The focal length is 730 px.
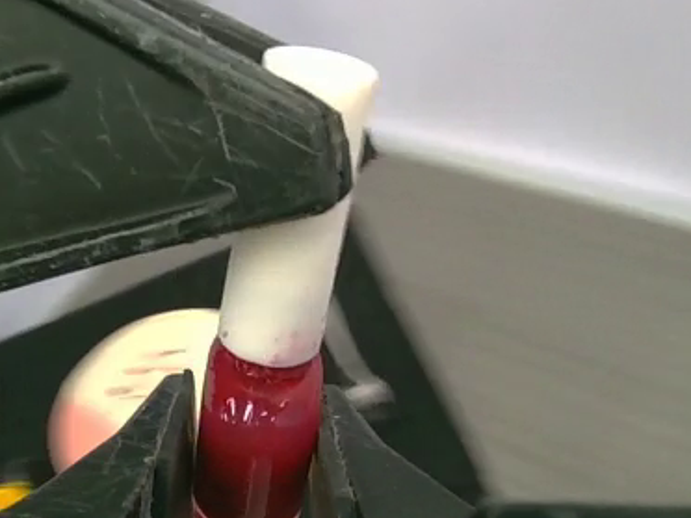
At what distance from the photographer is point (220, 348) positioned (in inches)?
4.65

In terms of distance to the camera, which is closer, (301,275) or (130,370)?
(301,275)

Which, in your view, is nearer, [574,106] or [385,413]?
[385,413]

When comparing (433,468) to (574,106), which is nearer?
(433,468)

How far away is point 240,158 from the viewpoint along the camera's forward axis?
0.096m

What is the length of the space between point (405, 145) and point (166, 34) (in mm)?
741

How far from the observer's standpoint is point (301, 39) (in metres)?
0.818

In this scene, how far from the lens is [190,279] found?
2.436 feet

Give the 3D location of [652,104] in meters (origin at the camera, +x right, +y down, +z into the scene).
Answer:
(0.261, -0.130, 0.662)

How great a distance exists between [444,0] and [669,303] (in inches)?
13.05

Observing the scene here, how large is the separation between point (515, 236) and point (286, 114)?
63.4 cm

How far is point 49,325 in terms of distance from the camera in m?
0.737

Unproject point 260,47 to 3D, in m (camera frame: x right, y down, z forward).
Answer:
(-0.012, -0.030, 0.105)

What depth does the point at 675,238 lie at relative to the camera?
0.671 metres

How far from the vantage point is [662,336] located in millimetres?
609

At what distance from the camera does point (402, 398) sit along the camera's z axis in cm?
60.5

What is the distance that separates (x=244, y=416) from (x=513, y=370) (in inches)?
20.75

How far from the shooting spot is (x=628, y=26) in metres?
0.623

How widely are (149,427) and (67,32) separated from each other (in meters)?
0.059

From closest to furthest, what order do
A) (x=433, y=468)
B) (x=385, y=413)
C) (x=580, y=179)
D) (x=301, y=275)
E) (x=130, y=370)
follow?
(x=301, y=275) → (x=433, y=468) → (x=385, y=413) → (x=130, y=370) → (x=580, y=179)

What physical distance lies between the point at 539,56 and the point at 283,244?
2.067 ft

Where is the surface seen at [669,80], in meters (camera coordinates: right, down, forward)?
(0.265, -0.145, 0.639)

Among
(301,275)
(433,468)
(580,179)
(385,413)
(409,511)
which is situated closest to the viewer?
(409,511)
